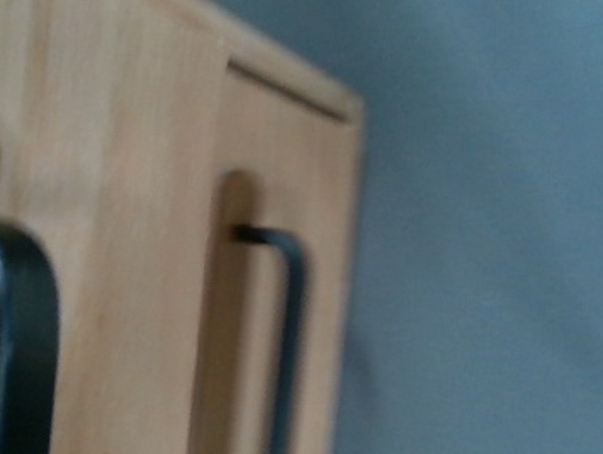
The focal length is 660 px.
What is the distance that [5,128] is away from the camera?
158mm

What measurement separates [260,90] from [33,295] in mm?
164

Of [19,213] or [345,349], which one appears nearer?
[19,213]

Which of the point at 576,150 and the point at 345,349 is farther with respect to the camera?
the point at 345,349

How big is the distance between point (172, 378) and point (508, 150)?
21.3 cm

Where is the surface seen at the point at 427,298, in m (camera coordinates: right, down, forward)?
(0.066, 0.038, 0.354)

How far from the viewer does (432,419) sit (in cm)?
35.0

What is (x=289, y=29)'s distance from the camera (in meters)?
0.396

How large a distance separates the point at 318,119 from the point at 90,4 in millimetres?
152

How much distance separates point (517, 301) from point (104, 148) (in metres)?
0.231

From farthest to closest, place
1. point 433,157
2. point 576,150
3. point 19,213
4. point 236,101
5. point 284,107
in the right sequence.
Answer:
point 433,157
point 576,150
point 284,107
point 236,101
point 19,213

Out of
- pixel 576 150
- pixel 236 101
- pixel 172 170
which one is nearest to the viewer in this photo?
pixel 172 170

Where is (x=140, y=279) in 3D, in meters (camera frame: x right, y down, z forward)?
(-0.051, 0.016, 0.201)

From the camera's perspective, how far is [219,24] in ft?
0.769

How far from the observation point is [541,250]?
0.332m

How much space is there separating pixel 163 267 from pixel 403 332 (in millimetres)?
184

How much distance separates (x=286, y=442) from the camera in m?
0.267

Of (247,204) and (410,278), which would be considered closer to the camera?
(247,204)

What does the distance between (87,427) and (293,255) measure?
0.101 metres

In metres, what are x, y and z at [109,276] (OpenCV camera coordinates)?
(-0.057, 0.015, 0.190)

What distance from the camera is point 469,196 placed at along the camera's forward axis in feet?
1.140

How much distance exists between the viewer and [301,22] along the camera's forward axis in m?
0.393

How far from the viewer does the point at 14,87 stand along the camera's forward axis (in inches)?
6.28
